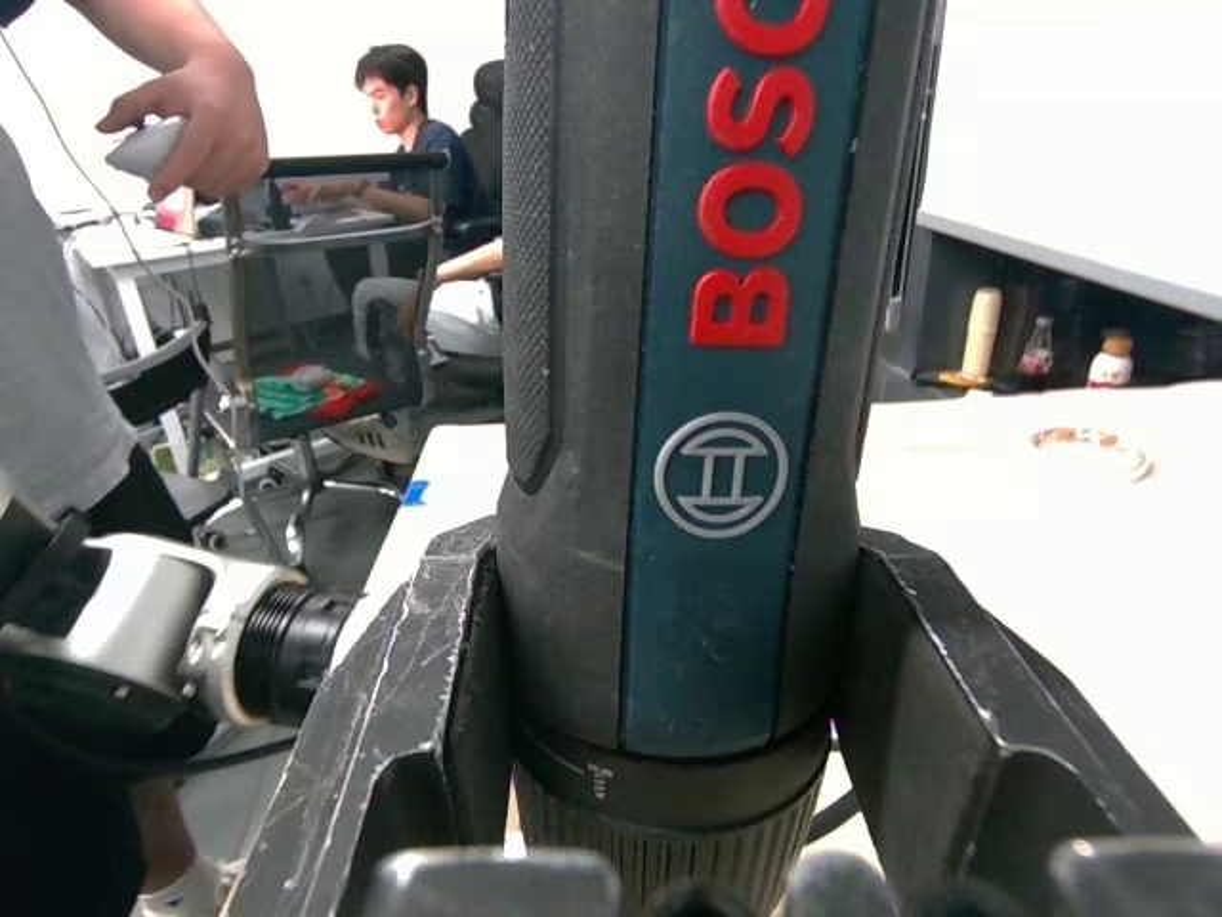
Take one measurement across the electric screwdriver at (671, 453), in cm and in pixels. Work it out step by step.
Physical size: about 3.2 cm
Endpoints: (508, 451), (855, 457)
Apparent size = sqrt((855 - 508)^2 + (457 - 451)^2) = 347 px
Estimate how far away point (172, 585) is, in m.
0.29
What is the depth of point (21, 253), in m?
0.52
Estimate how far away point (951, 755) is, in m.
0.06
